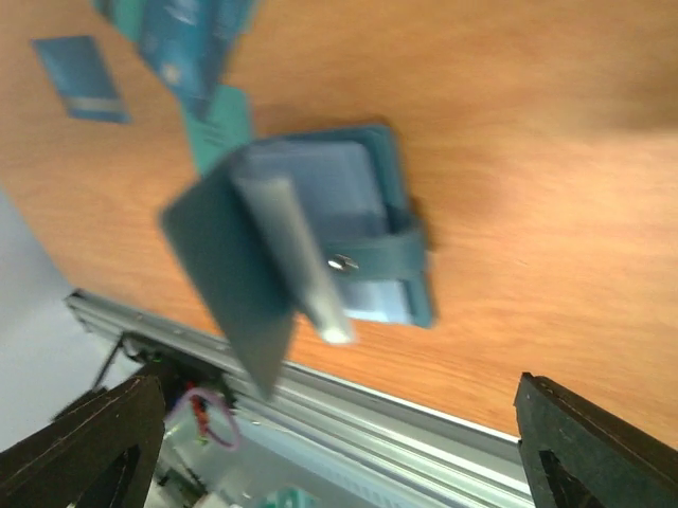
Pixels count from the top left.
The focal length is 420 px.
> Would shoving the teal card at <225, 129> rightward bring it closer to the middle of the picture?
yes
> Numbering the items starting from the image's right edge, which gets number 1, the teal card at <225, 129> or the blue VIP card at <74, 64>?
the teal card
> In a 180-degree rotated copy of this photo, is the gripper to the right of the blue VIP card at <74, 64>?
no
